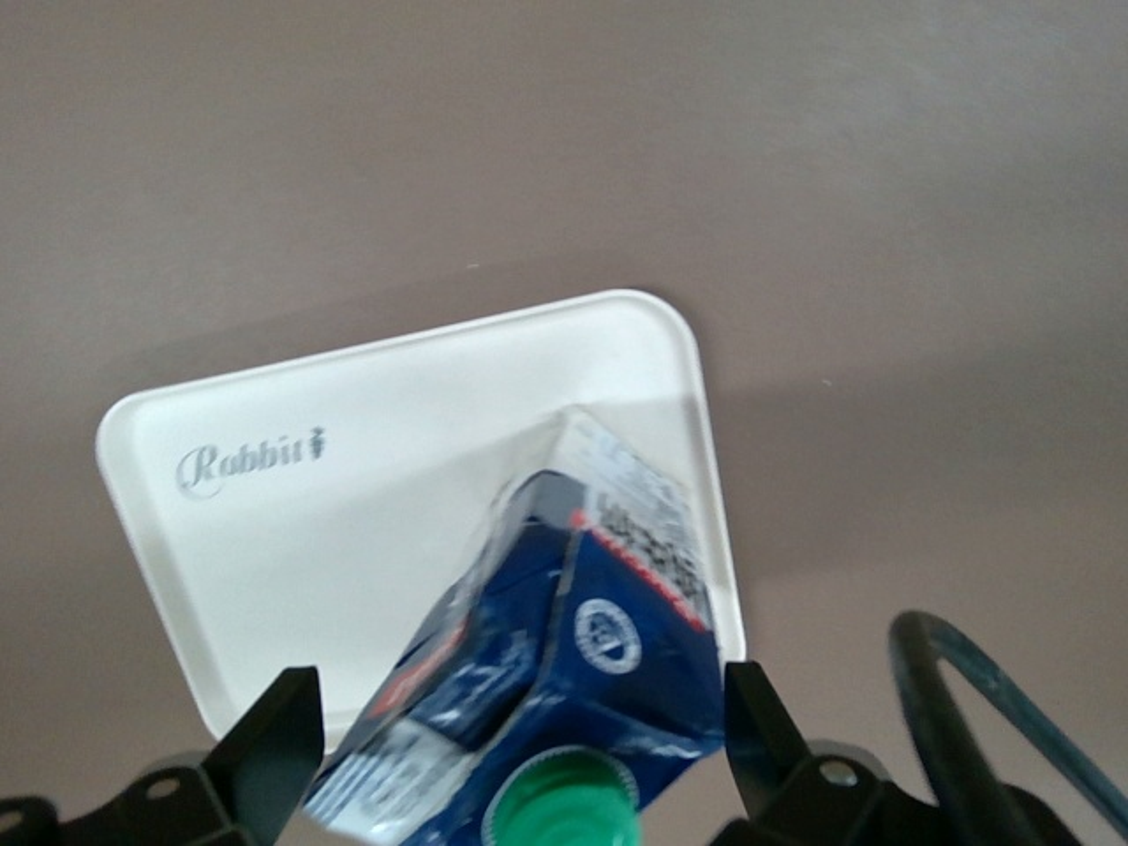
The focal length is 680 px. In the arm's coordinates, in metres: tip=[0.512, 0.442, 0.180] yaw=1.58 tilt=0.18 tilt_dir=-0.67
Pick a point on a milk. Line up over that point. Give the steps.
Milk: at (564, 653)
Where the gripper would land: (523, 674)
Gap right in the image ~ 0.012 m
Gap up in the image ~ 0.016 m
Image right, in the arm's axes = (cos(yaw), sin(yaw)) = (cos(1.58), sin(1.58)) = (-0.009, 1.000)
Image up, in the arm's axes = (-sin(yaw), cos(yaw)) = (-1.000, -0.009)
Move = gap right * image right + gap up * image up = 0.012 * (-0.009, 1.000) + 0.016 * (-1.000, -0.009) = (-0.016, 0.012) m
New position = tip + move = (0.512, 0.442) + (-0.016, 0.012) = (0.496, 0.454) m
Distance to move = sqrt((-0.016)**2 + 0.012**2) = 0.02000 m
Already lined up (within 0.02 m)? 0.02000 >= 0.02, so no
